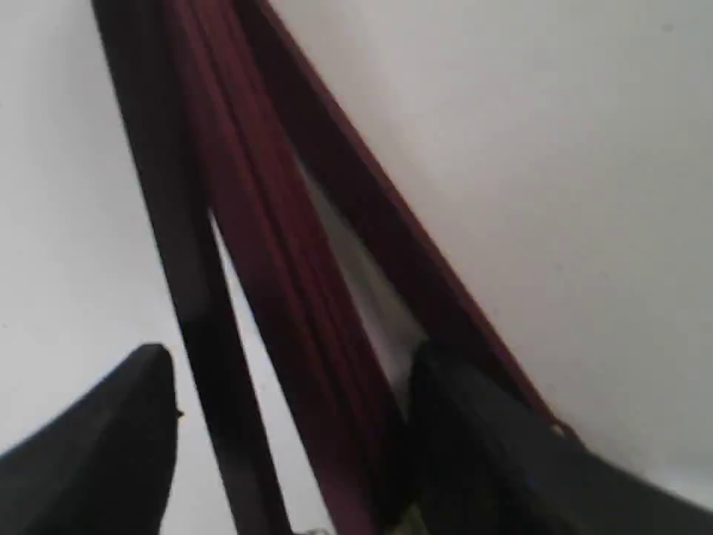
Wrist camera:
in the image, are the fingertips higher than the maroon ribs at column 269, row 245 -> No.
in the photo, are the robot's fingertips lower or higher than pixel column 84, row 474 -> In the photo, the robot's fingertips appear higher than pixel column 84, row 474.
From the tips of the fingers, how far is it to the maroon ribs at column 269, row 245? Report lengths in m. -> 0.033 m in a straight line.
